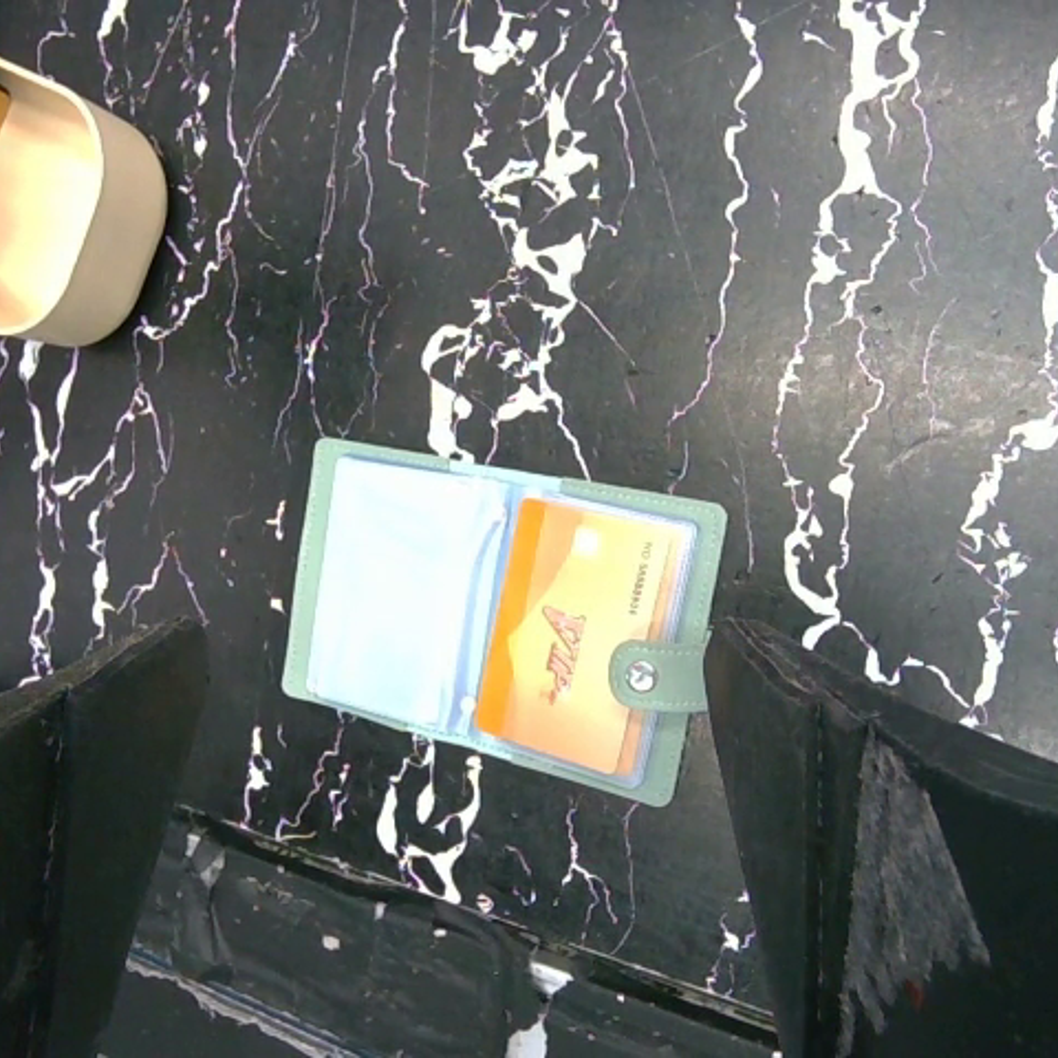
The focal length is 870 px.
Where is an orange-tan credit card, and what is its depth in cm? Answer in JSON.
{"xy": [585, 571], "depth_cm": 29.6}
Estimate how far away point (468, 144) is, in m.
0.319
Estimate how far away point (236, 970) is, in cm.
36.9
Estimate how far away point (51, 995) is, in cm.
9.3
